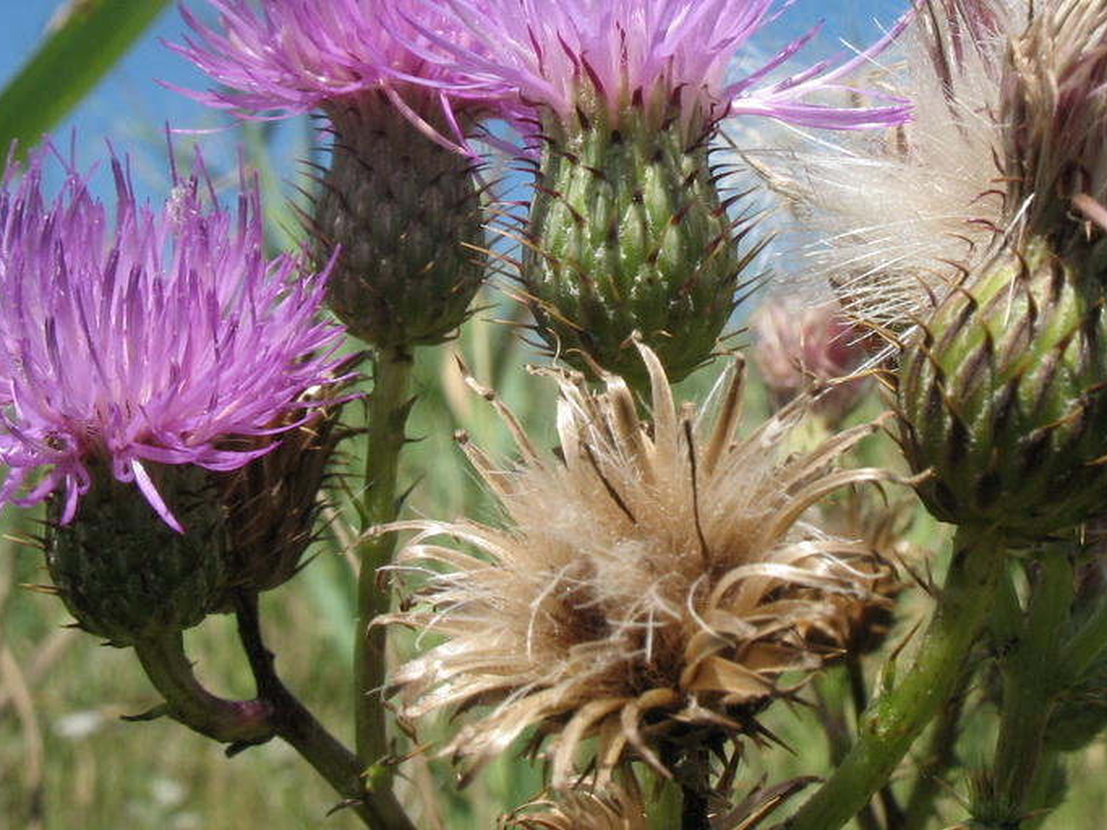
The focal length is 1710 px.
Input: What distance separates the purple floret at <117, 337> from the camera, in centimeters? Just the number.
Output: 8.9
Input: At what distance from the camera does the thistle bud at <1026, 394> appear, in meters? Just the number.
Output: 0.078
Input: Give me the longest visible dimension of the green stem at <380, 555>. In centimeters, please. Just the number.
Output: 2.4
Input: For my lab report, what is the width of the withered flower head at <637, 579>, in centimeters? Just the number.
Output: 2.4
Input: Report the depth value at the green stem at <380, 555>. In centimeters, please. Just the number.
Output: 9.3
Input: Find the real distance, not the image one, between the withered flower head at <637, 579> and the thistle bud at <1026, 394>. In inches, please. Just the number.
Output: 0.8
